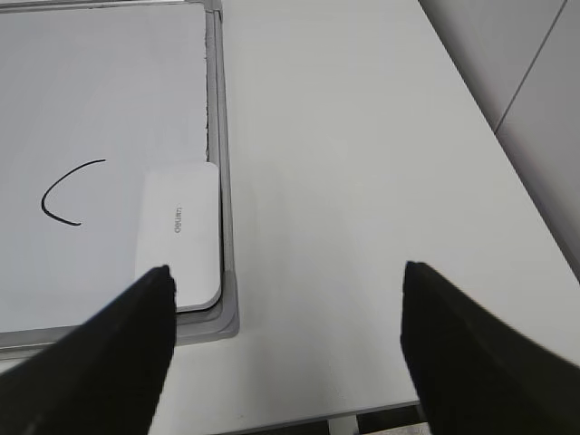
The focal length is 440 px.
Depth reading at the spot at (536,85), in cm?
42.5 cm.
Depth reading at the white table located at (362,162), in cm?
42.8 cm.
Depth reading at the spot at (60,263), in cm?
34.6 cm.
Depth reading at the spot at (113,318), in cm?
9.0 cm.
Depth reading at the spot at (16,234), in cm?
36.1 cm.
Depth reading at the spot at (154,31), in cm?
53.8 cm.
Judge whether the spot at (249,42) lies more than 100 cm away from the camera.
No.
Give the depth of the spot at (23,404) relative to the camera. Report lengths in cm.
6.3 cm.
